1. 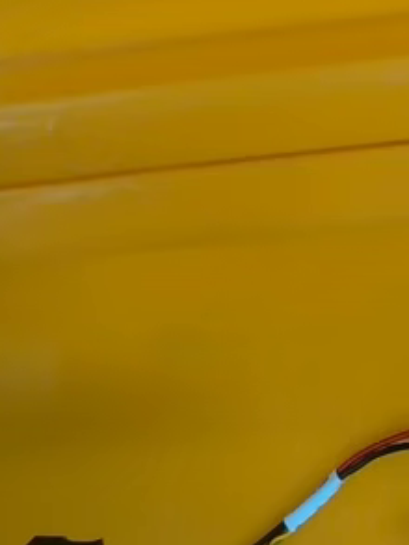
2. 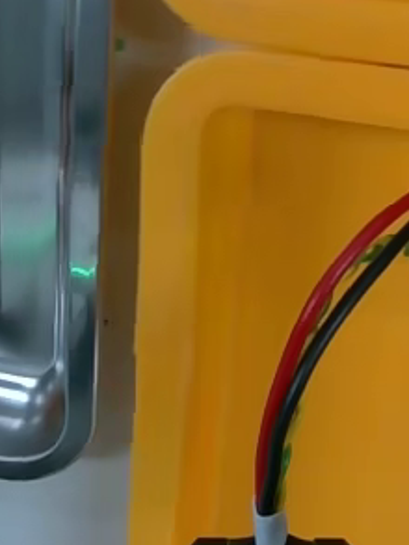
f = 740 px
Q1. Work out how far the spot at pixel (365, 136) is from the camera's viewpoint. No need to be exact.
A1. 25 cm

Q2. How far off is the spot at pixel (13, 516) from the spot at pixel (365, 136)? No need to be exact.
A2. 24 cm

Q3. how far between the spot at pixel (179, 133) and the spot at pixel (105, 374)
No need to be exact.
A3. 14 cm

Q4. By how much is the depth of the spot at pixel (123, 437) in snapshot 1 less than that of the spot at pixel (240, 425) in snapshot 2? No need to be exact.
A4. 7 cm

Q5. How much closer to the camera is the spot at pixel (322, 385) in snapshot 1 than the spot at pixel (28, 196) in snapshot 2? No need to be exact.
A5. 7 cm

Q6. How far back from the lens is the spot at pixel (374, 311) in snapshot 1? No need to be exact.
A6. 21 cm

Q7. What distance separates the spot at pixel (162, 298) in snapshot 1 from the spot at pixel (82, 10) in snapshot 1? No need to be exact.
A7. 8 cm

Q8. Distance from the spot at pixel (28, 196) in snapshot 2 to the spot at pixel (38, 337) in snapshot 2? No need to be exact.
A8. 6 cm

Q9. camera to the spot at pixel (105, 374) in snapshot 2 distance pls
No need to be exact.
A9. 31 cm

